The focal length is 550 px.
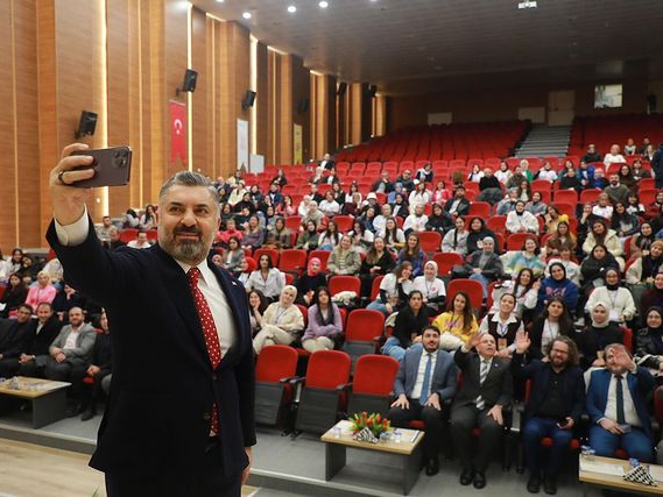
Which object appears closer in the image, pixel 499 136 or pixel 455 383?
pixel 455 383

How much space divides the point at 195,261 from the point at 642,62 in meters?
18.7

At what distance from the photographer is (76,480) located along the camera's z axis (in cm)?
379

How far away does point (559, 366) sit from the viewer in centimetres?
386

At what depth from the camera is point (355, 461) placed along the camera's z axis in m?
4.03

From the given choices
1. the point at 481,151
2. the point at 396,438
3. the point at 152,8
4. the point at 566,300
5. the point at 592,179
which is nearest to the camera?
the point at 396,438

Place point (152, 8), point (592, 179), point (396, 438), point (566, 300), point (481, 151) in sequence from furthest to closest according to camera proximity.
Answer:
point (481, 151) > point (152, 8) > point (592, 179) > point (566, 300) > point (396, 438)

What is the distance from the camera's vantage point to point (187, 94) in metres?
11.8

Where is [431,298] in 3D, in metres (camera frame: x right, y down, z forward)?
(1.01, 0.51, 5.59)

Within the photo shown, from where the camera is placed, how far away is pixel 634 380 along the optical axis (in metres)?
3.72

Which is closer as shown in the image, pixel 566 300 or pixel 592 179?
pixel 566 300

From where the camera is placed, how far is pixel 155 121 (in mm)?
11022

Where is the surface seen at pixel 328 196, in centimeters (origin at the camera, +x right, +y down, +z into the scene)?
(-6, -88, 929)

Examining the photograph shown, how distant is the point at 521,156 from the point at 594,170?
16.3 ft

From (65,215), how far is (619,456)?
3692 mm

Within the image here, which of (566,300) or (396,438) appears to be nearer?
(396,438)

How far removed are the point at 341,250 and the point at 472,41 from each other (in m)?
9.60

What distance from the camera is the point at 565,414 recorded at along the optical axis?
3745 mm

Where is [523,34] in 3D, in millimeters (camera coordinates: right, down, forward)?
(4666, -5206, 13478)

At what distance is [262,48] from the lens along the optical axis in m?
14.4

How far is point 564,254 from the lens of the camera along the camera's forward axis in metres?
5.84

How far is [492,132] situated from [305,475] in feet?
46.3

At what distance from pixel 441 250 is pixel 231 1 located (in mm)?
7554
